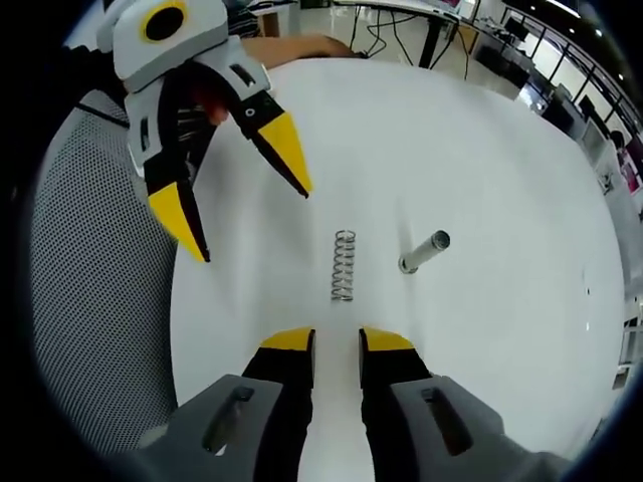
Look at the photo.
- Distance of the pin near (424, 252) from the lens? Give it in centimetres. No need to be exact. Leave out the unit.
= 12
- Distance of the spot at (158, 194) from the lens? Give it in centimetres. No need to be exact. Leave out the unit.
= 9
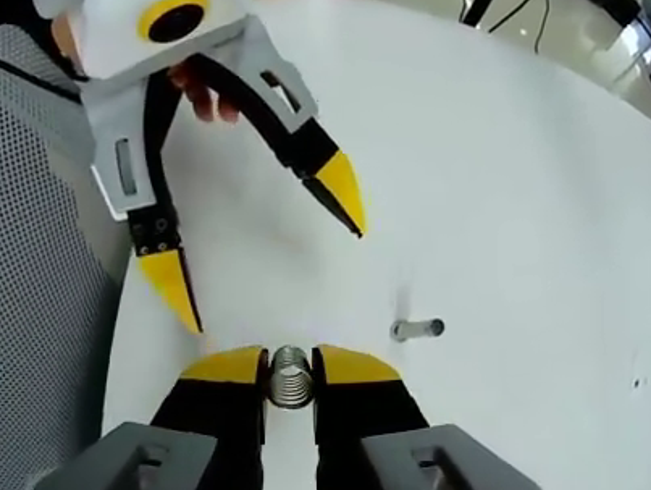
- Distance of the pin near (414, 329) from the lens? Give it in centimetres. No need to be exact. Leave out the unit.
= 22
- Distance of the spring near (293, 375) from the lens? Give it in centimetres. No need to be exact. Leave out the unit.
= 11
